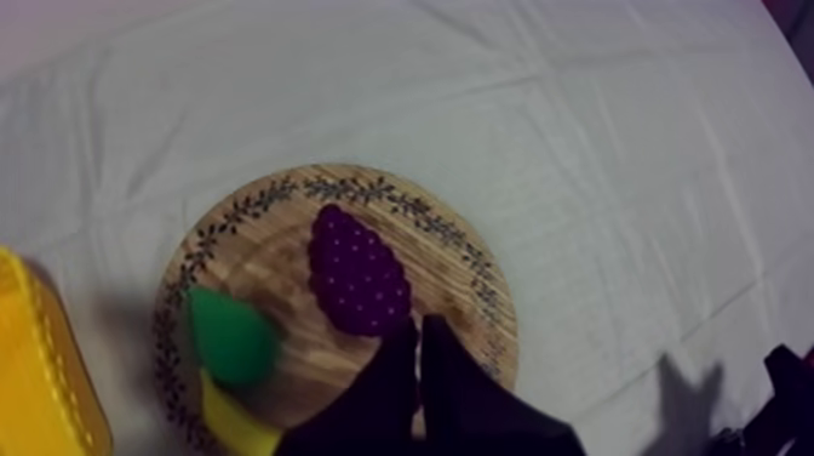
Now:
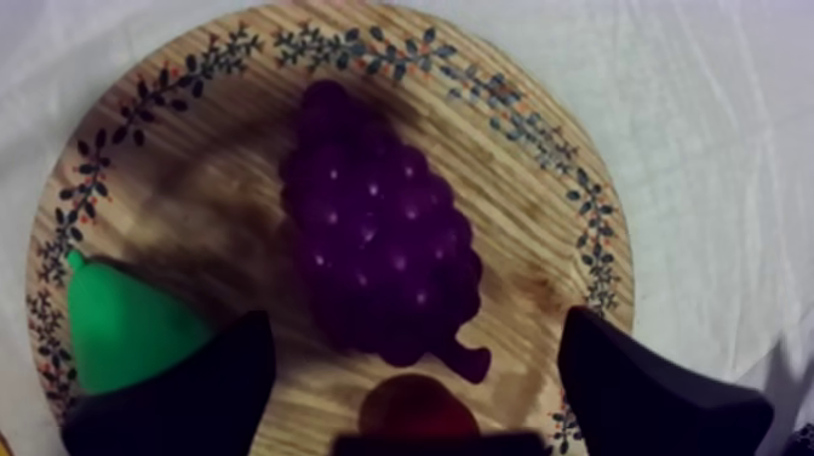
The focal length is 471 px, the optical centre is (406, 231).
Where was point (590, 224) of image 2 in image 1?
[478, 274]
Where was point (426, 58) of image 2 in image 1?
[379, 192]
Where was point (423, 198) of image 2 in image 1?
[377, 251]
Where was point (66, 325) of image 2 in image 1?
[178, 329]
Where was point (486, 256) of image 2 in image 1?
[419, 295]
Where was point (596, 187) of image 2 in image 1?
[479, 253]
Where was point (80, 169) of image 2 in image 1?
[198, 244]
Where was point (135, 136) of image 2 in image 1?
[231, 229]
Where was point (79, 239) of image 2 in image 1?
[194, 281]
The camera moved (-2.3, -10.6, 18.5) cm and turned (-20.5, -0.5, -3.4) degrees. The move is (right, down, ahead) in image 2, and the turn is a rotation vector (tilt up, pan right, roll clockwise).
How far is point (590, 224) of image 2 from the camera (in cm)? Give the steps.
In image 1: (478, 274)
Lens distortion: too large to triangulate
Estimated depth ≈ 22.9 cm
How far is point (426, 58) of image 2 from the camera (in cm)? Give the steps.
In image 1: (379, 192)
Lens distortion: too large to triangulate
Estimated depth ≈ 20.3 cm
